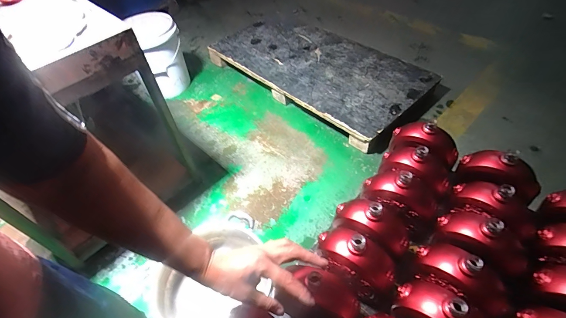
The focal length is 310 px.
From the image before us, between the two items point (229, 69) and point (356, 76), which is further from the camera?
point (229, 69)

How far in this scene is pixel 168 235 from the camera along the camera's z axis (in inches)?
15.33

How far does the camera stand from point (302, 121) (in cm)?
153.9

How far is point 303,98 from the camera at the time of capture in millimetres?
1441

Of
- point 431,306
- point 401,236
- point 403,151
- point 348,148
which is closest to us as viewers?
point 431,306

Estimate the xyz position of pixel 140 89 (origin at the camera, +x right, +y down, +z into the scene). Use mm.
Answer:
(-812, -399, 1776)

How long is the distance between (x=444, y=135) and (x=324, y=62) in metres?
1.045

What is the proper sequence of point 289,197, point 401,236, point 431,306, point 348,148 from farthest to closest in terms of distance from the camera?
1. point 348,148
2. point 289,197
3. point 401,236
4. point 431,306

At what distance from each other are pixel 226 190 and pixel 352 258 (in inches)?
35.01

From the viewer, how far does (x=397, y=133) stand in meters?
0.699

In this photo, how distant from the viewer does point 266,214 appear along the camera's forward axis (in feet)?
4.040

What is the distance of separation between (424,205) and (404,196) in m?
0.048

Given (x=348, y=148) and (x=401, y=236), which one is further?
(x=348, y=148)

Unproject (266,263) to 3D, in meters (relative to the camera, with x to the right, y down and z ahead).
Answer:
(-0.022, 0.136, 0.406)

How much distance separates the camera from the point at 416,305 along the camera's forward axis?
47.3cm

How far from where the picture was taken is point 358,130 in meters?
1.327

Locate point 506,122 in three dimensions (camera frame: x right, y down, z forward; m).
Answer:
(1.022, -0.167, 1.428)

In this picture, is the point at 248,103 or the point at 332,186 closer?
the point at 332,186

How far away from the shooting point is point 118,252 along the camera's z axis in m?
1.153

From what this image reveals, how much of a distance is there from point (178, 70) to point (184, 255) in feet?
4.763

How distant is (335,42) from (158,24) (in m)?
0.911

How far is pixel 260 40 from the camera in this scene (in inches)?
69.42

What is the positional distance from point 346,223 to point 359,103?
3.101 feet
